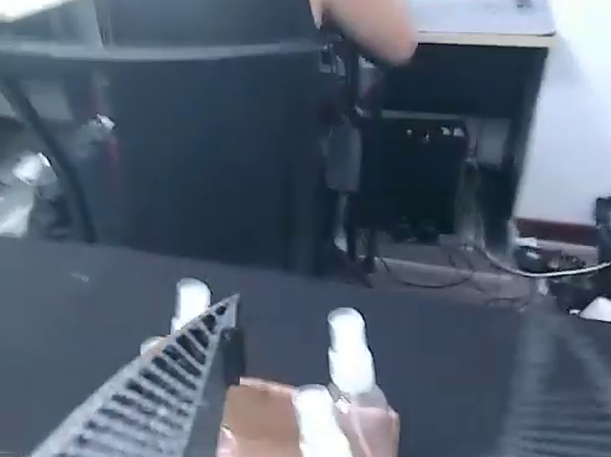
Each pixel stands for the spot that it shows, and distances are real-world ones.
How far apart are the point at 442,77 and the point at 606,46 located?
14.89 inches

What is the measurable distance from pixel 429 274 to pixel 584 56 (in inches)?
26.16

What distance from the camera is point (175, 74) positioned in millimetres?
685

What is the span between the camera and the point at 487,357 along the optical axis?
45.3 centimetres

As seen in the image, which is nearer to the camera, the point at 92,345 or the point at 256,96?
the point at 92,345

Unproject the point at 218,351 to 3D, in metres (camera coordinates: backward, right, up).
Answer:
(-0.106, -0.016, -0.023)

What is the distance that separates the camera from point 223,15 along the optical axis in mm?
685

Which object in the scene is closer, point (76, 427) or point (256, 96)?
point (76, 427)

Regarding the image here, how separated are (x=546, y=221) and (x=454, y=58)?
55.4cm

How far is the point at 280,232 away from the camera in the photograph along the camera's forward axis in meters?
0.822

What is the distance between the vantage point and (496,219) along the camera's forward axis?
1.702 metres

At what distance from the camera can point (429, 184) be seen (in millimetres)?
1593

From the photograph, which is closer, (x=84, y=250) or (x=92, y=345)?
(x=92, y=345)

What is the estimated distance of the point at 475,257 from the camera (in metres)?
1.590

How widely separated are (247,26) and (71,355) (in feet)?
1.423

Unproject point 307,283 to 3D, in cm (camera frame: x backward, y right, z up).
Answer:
(-53.3, 0.2, -5.2)

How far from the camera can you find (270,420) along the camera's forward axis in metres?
0.372

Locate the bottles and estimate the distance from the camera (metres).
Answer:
(348, 346), 0.295 metres
